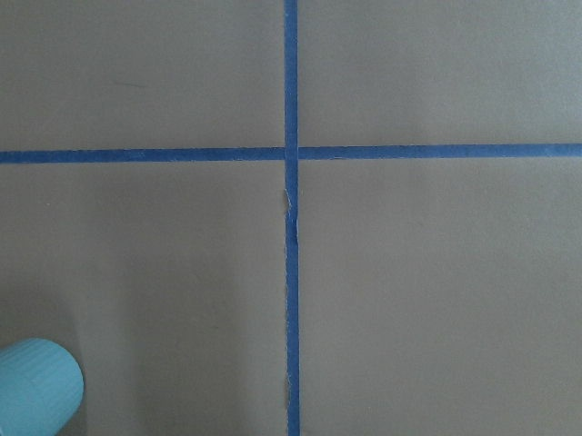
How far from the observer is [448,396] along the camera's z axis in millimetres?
343

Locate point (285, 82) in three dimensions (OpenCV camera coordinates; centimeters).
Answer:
(-0.5, -10.5, 32.8)

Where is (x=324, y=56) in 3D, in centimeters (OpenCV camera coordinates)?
(2.5, -12.4, 32.6)

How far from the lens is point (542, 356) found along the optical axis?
0.341 m

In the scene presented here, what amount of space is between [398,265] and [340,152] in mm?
102

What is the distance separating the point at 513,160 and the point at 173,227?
274mm

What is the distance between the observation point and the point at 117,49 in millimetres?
327

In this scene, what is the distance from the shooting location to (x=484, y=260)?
33.6cm

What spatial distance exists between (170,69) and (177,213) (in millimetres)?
112

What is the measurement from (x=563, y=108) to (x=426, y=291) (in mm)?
179

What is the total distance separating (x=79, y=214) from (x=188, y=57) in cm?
15.1

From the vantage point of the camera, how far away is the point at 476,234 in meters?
0.335

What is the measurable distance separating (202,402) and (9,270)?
0.189m

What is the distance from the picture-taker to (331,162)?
33.1 cm

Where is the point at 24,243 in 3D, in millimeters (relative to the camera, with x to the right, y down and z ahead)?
(-215, 22, 336)

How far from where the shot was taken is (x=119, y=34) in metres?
0.326

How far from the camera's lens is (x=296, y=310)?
33.9 centimetres

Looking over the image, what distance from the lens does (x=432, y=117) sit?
1.080 feet
